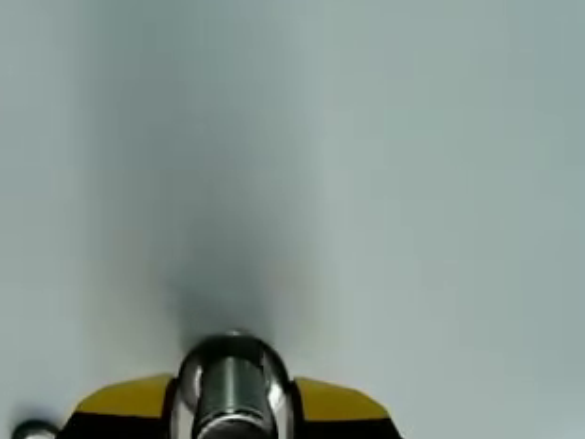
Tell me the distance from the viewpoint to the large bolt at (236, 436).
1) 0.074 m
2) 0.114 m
1
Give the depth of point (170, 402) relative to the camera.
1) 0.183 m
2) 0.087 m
2
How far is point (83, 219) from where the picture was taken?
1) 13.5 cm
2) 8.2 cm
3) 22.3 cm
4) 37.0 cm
1
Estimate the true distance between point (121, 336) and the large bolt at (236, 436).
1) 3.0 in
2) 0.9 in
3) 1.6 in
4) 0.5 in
1
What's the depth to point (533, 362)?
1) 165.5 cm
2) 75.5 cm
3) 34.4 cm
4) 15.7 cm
4
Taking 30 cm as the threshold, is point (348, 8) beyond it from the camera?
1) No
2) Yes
1
